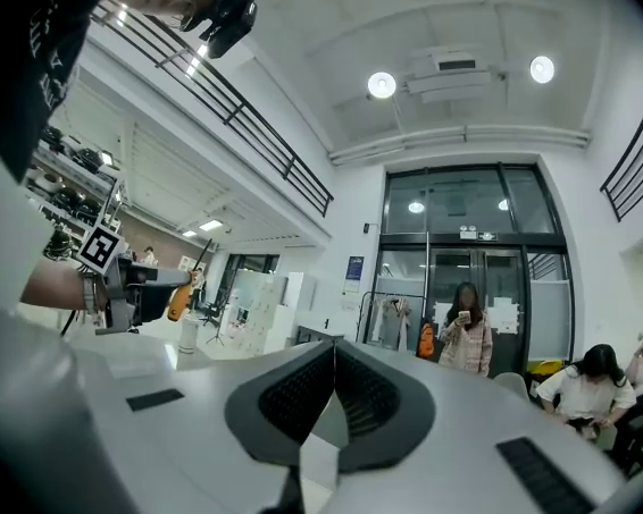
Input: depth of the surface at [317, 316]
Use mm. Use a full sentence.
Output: The distance from the camera to the surface at [317, 316] is 3060 mm.
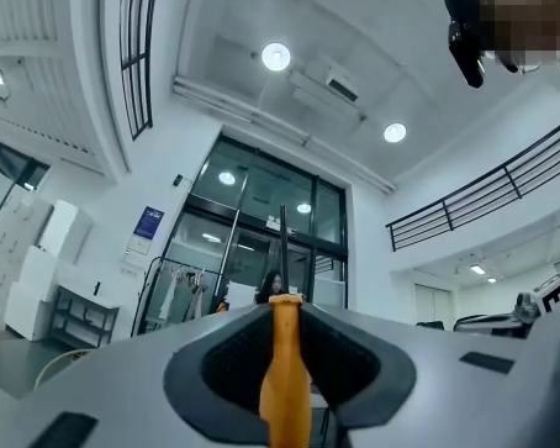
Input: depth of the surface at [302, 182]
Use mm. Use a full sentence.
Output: The distance from the camera to the surface at [302, 182] is 4349 mm.
